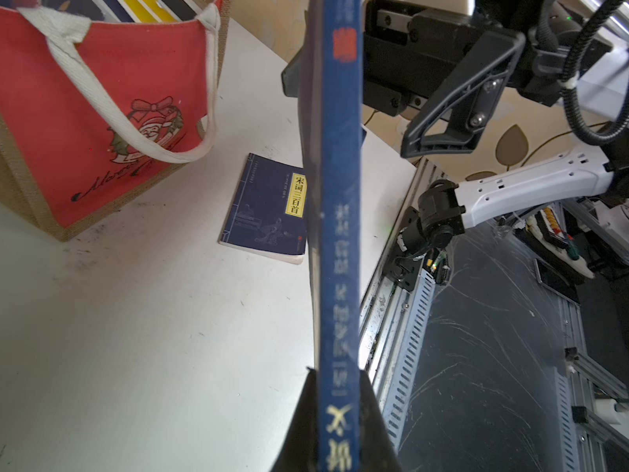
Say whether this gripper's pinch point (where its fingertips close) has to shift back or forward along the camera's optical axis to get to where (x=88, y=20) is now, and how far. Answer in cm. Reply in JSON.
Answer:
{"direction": "forward", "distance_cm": 11.8}

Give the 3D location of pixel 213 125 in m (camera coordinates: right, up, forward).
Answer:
(-0.125, 0.132, 0.346)

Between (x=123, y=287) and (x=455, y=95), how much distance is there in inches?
15.85

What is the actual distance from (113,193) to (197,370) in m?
0.25

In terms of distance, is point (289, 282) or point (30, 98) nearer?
point (30, 98)

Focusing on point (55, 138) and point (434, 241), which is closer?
point (55, 138)

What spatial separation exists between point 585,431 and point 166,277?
2.662 ft

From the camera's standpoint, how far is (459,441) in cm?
39.3

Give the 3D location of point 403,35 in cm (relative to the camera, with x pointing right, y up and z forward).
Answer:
(7.4, 15.4, 20.9)

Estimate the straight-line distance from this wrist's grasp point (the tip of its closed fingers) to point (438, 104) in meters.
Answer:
0.14

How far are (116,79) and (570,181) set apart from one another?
1.865 ft

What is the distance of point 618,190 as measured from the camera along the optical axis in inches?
13.19

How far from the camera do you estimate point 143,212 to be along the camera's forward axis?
400 mm

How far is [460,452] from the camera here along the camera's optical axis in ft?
1.26

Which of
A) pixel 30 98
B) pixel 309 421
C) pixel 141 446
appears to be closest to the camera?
pixel 309 421

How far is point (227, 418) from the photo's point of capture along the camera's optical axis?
1.062 ft

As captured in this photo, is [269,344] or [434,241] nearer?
[269,344]

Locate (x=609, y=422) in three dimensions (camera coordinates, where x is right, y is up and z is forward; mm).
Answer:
(620, -365, 495)

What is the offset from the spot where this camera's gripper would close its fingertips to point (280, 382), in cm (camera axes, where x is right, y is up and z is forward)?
(-5.2, -13.2, 26.2)

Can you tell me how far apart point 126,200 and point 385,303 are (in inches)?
16.90

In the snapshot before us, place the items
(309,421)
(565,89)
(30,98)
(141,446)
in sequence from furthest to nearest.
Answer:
(141,446)
(30,98)
(565,89)
(309,421)

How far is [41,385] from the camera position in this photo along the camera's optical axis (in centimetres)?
29.3

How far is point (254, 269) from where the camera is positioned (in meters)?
0.41

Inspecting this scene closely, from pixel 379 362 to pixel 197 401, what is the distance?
9.99 inches

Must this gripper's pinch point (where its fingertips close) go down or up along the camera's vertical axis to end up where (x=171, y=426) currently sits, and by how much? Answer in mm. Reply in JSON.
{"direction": "down", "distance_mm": 147}

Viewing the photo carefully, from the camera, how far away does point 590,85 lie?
23.7 cm

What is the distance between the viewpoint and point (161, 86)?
0.30 meters
